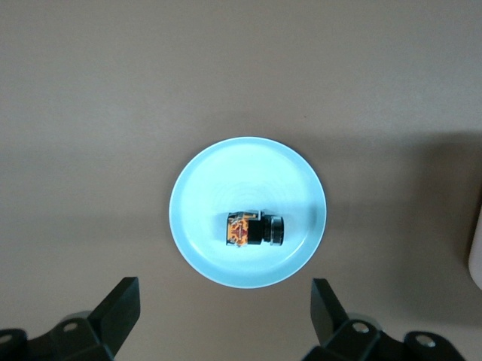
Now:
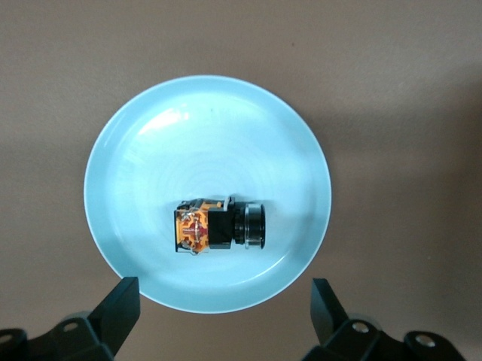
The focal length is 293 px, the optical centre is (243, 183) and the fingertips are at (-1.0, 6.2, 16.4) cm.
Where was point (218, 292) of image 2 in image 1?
[250, 273]
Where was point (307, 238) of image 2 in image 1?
[310, 240]
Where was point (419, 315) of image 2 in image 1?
[384, 299]
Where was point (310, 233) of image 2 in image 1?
[312, 236]
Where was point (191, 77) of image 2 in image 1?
[240, 139]
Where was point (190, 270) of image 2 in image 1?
[234, 258]
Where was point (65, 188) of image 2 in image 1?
[153, 204]
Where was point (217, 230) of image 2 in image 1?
[253, 232]
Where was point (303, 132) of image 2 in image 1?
[309, 172]
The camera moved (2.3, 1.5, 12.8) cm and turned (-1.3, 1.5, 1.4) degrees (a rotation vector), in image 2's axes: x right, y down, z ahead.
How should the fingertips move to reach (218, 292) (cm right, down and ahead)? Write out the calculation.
Match in image 1: (250, 273)
Lens distortion: small
Corrected for the turn = (250, 273) rotated by (1.3, -1.5, -1.4) degrees = (244, 266)
Parallax in x = 244 - 218 = 26 px
Pixels from centre = 244 - 243 = 1 px
Depth = (focal length * move right - pixels from centre * move ahead) / parallax = (293 * 2.3 - 1 * 12.8) / 26 = (673.9 - 12.8) / 26 = 661.1 / 26 = 25.4 cm
Right of the camera = (x - centre x) * depth / focal length = (218 - 243) * 25.4 / 293 = -2.2 cm
Down from the camera = (y - centre y) * depth / focal length = (292 - 183) * 25.4 / 293 = 9.4 cm
Offset = (right, down, depth) - fingertips = (-2.2, 9.4, 25.4) - (-1.0, 6.2, 16.4) = (-1.2, 3.2, 9.0) cm
Between the fingers? no
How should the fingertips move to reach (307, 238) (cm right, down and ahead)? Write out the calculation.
Match in image 1: (310, 240)
Lens distortion: small
Corrected for the turn = (310, 240) rotated by (1.3, -1.5, -1.4) degrees = (303, 231)
Parallax in y = 231 - 238 = -7 px, too small to triangulate
Estimated depth: about 23.7 cm
Right of the camera = (x - centre x) * depth / focal length = (307 - 243) * 23.7 / 293 = 5.2 cm
Down from the camera = (y - centre y) * depth / focal length = (238 - 183) * 23.7 / 293 = 4.4 cm
Offset = (right, down, depth) - fingertips = (5.2, 4.4, 23.7) - (-1.0, 6.2, 16.4) = (6.2, -1.8, 7.3) cm
Between the fingers? no
